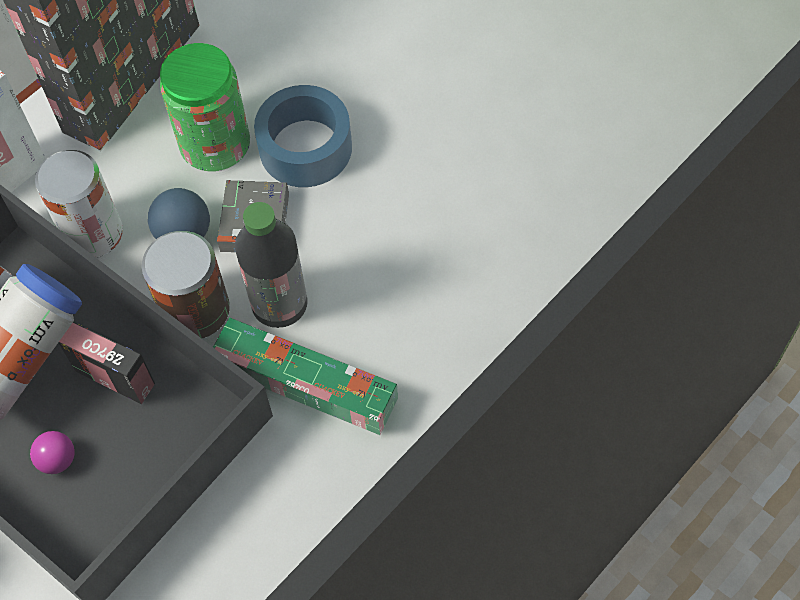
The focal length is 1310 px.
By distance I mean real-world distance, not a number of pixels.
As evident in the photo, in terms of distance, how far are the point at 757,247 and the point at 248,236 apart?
0.505 m

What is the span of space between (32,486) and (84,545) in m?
0.085

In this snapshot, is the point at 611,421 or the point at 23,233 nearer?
the point at 611,421

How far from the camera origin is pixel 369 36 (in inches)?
61.72

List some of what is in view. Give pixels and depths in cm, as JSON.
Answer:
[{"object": "jar", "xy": [30, 327], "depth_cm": 126.0}, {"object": "can", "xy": [79, 201], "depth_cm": 133.4}]

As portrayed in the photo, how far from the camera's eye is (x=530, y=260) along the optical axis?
1.421 m

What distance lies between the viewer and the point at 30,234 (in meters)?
1.443

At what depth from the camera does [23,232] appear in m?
1.451

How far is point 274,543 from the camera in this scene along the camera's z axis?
1.283 m

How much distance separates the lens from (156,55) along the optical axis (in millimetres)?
1519

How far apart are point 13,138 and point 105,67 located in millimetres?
126

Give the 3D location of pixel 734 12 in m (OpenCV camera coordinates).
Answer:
(0.402, -0.345, 1.570)

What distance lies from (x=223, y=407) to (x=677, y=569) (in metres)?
1.076

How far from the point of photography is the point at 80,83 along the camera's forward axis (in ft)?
4.591

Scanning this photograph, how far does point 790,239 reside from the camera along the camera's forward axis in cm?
145.2

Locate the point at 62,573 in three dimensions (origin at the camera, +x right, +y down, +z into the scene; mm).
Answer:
(-309, 251, 1198)

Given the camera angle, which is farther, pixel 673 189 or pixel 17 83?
pixel 17 83

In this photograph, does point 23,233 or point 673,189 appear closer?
point 673,189
